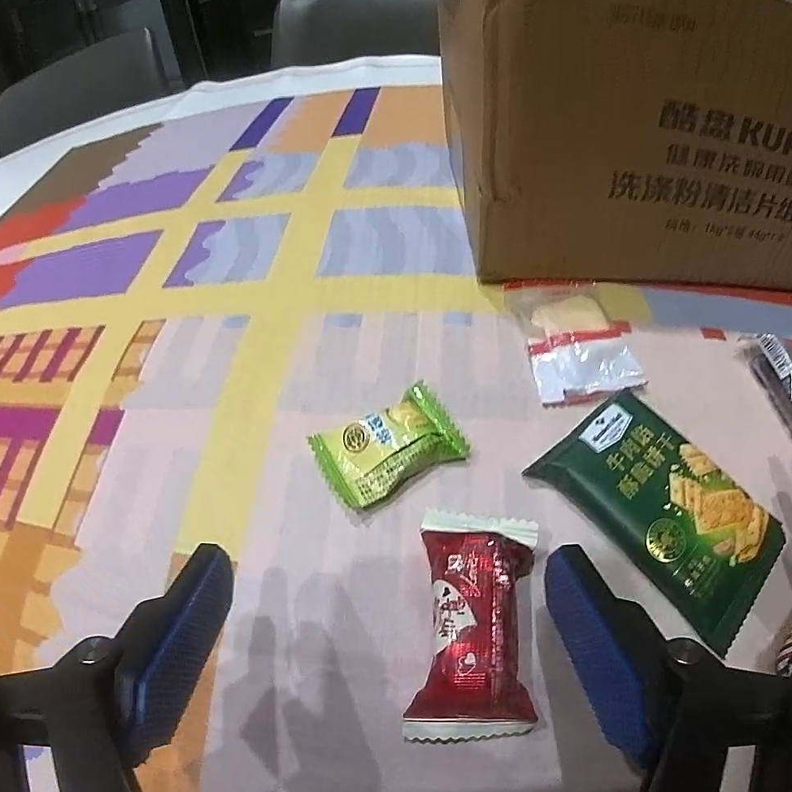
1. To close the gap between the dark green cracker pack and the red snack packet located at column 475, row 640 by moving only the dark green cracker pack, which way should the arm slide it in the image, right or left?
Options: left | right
left
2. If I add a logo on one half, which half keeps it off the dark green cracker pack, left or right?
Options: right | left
left
